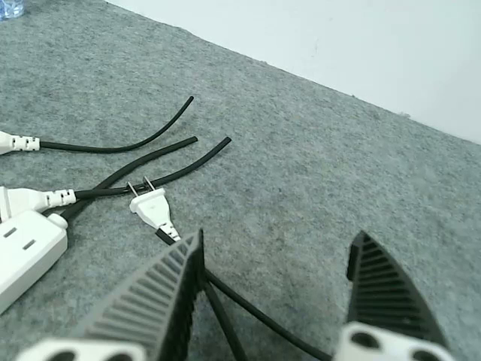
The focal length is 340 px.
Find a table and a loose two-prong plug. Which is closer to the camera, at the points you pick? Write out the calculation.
Table: at (316, 173), depth ~ 26.5 cm
Loose two-prong plug: at (151, 206), depth ~ 19.4 cm
Comparison: 19.4 < 26.5
Answer: loose two-prong plug
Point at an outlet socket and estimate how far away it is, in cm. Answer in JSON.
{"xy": [22, 252], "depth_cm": 14.9}
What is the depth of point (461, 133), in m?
0.382
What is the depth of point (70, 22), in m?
0.283
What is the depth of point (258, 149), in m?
0.261
